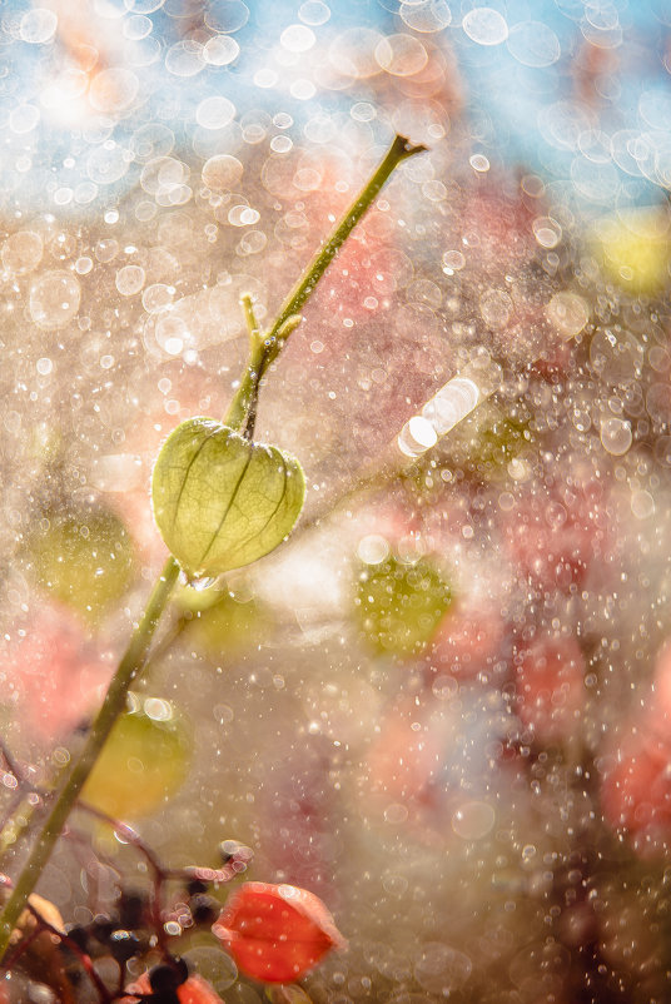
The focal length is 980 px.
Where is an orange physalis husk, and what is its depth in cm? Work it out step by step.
Pixel: (276, 932)
Edges: (215, 923), (346, 943)
Size in pixels = √((346 − 215)² + (943 − 923)²) = 133 px
True size ≈ 4.1 cm
Distance from the camera = focal length × true size ÷ size in pixels = 980 × 4.1 ÷ 133 = 30.2 cm
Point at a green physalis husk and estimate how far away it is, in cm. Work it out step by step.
Pixel: (223, 497)
Edges: (160, 451), (282, 540)
Size in pixels = √((282 − 160)² + (540 − 451)²) = 151 px
True size ≈ 3.9 cm
Distance from the camera = focal length × true size ÷ size in pixels = 980 × 3.9 ÷ 151 = 25.3 cm
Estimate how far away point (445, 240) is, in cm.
45.4
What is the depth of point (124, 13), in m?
0.45
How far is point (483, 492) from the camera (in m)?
0.44
